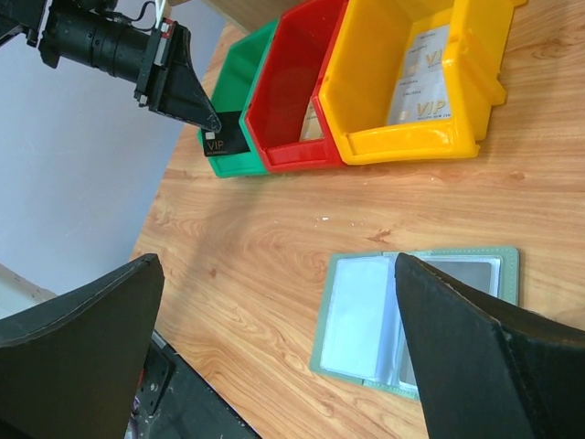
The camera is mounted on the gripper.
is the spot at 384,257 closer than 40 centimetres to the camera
Yes

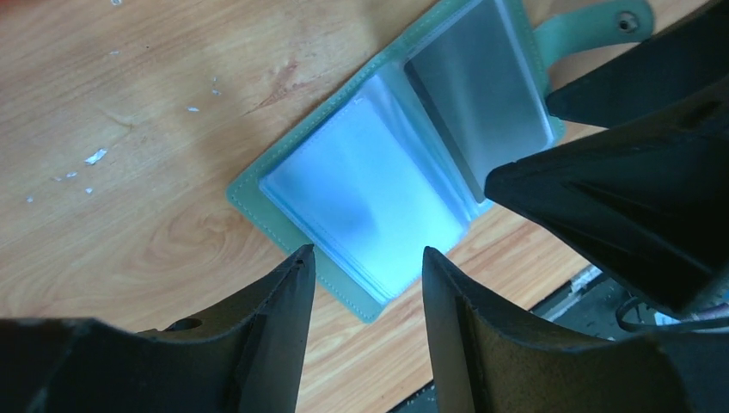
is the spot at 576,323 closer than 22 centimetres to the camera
No

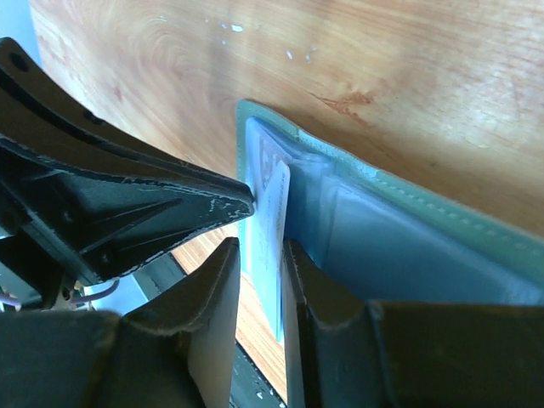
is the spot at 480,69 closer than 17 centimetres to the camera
Yes

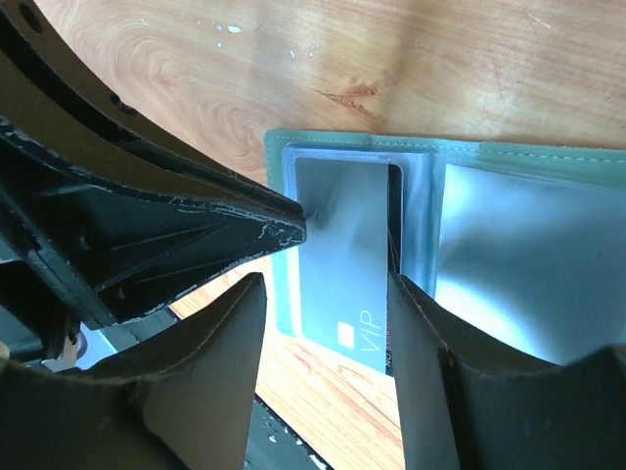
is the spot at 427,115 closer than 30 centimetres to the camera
Yes

